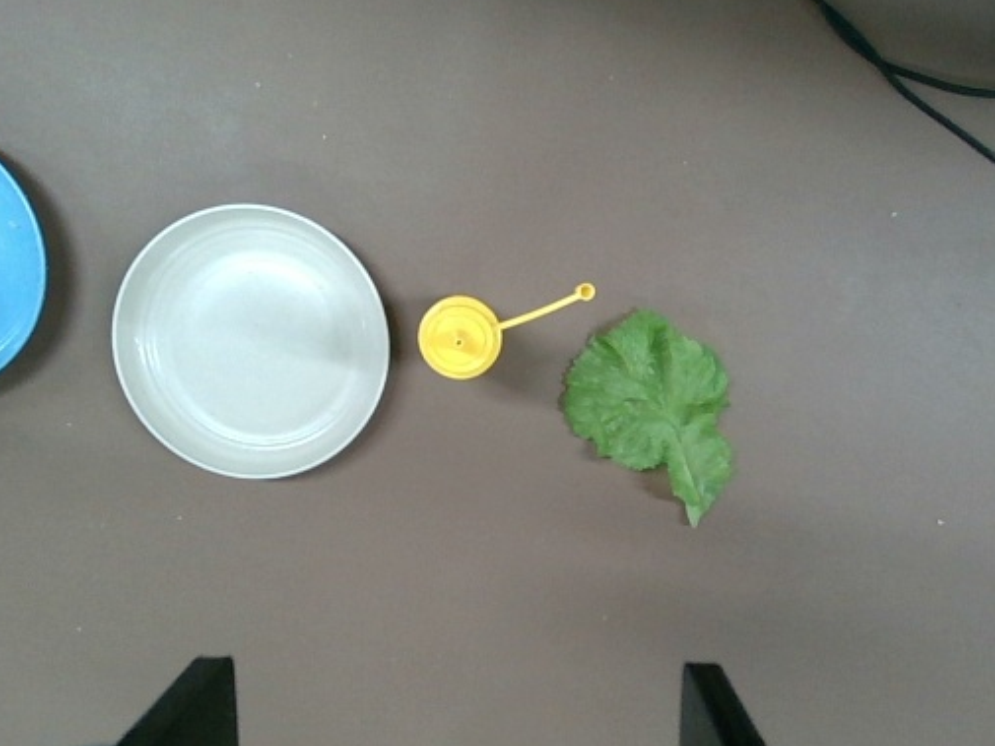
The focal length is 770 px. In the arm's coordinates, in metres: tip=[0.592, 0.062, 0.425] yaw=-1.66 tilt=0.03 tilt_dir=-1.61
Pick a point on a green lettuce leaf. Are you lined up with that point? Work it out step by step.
Green lettuce leaf: pixel (649, 388)
Spot straight below the gripper: (477, 417)
Gap right in the picture ≈ 0.131 m
Gap up in the picture ≈ 0.021 m
Picture right, in the arm's axes = (cos(yaw), sin(yaw)) = (cos(-1.66), sin(-1.66)) = (-0.089, -0.996)
Picture up, in the arm's axes = (-sin(yaw), cos(yaw)) = (0.996, -0.089)
Move = gap right × picture right + gap up × picture up = 0.131 × (-0.089, -0.996) + 0.021 × (0.996, -0.089) = (0.009, -0.132) m
New position = tip + move = (0.592, 0.062) + (0.009, -0.132) = (0.601, -0.070) m
Length of the move = √(0.009² + (-0.132)²) = 0.132 m
Lined up (within 0.02 m)? 0.132 ≥ 0.02, so no
